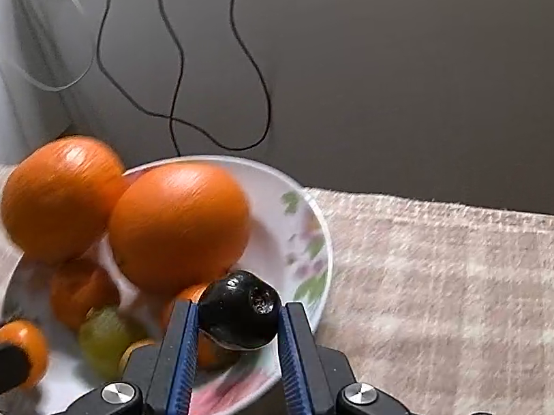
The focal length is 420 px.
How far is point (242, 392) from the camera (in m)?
0.15
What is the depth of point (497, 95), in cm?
43.1
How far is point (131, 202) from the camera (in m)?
0.19
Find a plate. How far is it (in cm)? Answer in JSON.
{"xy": [289, 249], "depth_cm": 21.1}
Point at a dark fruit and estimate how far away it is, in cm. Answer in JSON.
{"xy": [236, 307], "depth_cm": 12.1}
